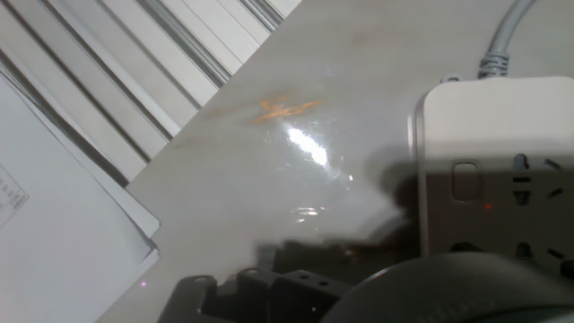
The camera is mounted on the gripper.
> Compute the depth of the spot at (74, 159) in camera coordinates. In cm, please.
~25.3cm
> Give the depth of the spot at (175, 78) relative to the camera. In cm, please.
~24.7cm
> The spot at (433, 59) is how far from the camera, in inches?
~9.0in
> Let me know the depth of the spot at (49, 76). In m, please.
~0.258m
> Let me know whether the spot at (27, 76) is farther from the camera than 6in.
Yes
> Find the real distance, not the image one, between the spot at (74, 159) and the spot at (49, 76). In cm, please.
~5.6cm
